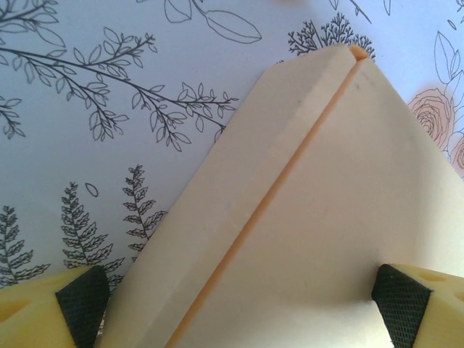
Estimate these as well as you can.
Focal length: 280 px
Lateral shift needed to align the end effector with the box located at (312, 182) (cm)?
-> 1.9 cm right
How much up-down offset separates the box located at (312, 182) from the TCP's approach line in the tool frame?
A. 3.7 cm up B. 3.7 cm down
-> A
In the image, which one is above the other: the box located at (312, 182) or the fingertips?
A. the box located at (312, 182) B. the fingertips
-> A
